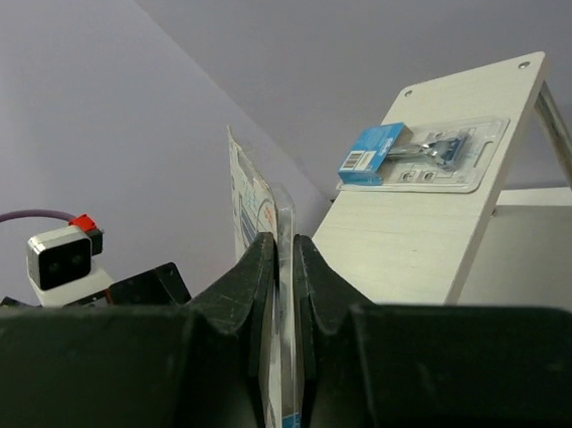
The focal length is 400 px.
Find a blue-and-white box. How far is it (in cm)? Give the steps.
Pixel: (366, 156)
Opposite edges: (354, 184), (393, 124)
Apparent size = √((393 - 354)² + (184 - 124)²) = 72 px
Real size ≈ 9.0 cm
Distance from the camera = focal length · real size / apparent size = 400 · 9.0 / 72 = 50.0 cm
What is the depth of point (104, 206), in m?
0.822
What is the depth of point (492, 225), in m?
0.670
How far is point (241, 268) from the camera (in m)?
0.104
